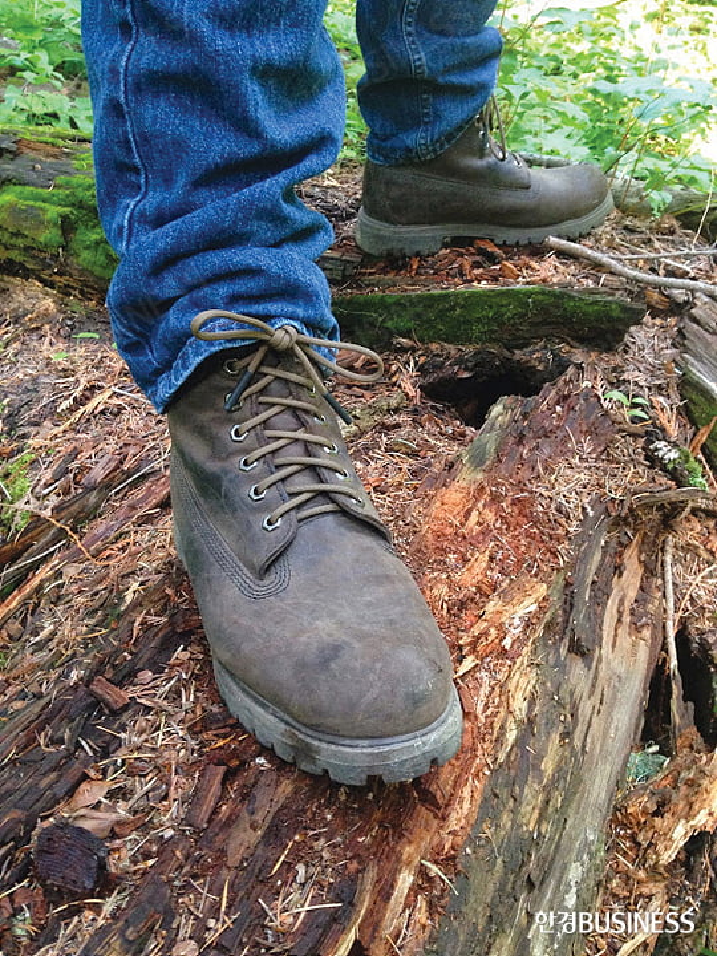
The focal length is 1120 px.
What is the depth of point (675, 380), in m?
0.990
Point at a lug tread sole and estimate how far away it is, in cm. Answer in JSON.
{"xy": [344, 748], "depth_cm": 64.3}
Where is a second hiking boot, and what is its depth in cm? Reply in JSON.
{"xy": [476, 197], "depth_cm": 106.5}
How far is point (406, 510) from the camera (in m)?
0.834
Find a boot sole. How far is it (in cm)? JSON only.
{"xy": [446, 233], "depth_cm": 108.8}
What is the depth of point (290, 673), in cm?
66.3
